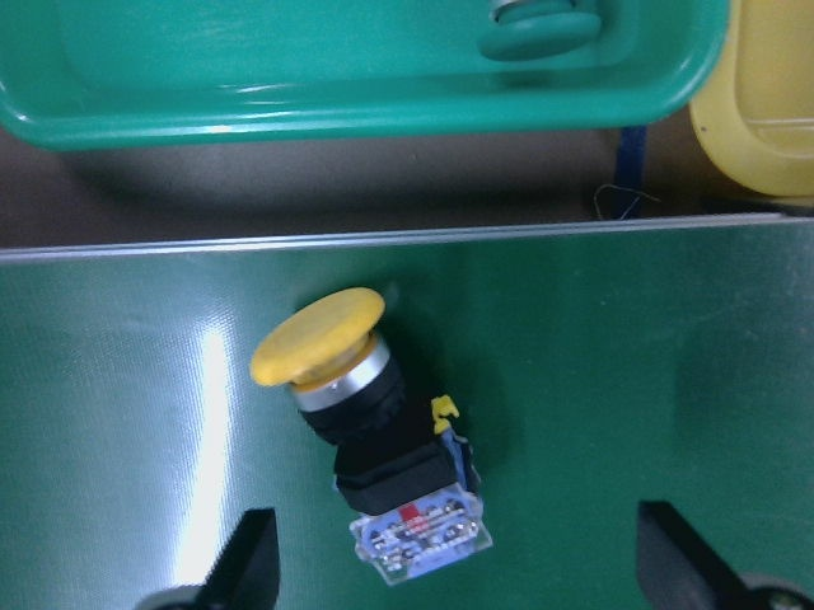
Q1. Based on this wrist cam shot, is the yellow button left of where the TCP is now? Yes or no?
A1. Yes.

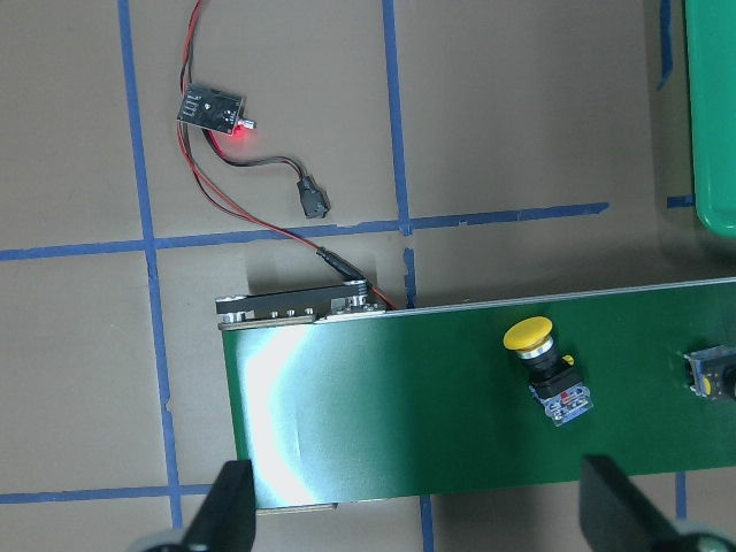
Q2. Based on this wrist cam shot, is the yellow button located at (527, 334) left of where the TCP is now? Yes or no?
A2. No.

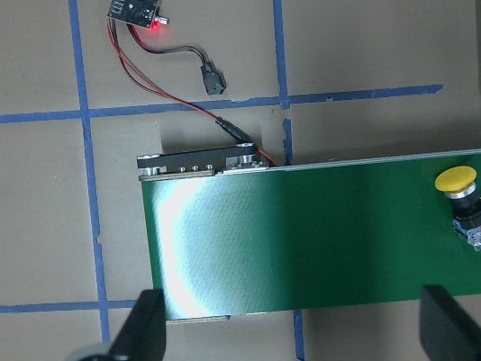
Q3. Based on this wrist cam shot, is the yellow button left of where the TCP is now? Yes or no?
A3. No.

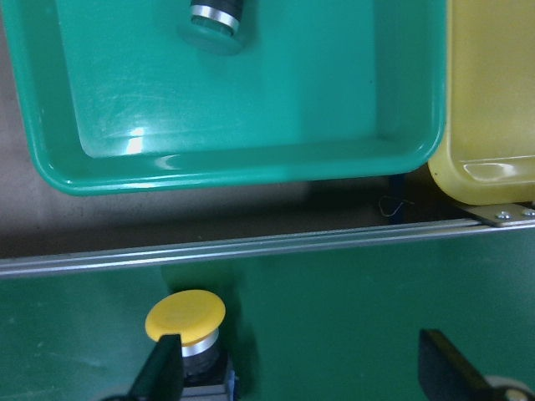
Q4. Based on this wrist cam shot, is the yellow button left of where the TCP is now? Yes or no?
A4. Yes.

